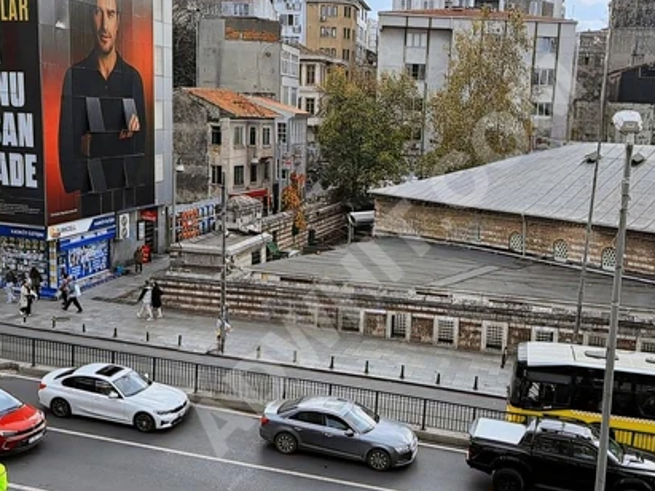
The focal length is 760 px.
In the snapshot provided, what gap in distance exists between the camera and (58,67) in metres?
33.5

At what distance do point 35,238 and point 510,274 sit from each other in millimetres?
20215

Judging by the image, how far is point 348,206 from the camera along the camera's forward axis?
55.5 m

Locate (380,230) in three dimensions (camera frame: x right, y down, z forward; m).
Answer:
(2.84, -0.81, 40.92)

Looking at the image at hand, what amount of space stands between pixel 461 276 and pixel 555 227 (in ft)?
17.5

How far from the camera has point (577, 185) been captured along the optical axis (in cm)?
3530

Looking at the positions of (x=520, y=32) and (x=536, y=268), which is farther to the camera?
(x=520, y=32)

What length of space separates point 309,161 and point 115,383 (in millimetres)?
48906

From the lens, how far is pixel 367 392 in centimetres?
2101

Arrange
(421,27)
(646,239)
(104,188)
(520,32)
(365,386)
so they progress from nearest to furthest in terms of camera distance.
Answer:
(365,386) → (646,239) → (104,188) → (520,32) → (421,27)

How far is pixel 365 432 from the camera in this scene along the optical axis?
1762 cm

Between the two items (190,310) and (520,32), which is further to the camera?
(520,32)

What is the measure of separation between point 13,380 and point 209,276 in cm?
999

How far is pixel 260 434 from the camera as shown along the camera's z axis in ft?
61.9

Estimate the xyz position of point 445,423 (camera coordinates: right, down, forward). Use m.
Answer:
(3.12, 4.70, 19.95)

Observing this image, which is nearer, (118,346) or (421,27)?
(118,346)

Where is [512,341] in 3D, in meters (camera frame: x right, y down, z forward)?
(6.71, 3.50, 27.22)

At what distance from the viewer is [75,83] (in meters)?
34.7

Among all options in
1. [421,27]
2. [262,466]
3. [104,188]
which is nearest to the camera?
[262,466]

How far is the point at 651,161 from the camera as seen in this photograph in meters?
35.0

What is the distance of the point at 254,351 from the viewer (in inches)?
1060

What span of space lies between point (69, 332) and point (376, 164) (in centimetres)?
2946

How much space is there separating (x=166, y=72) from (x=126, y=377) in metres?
27.3
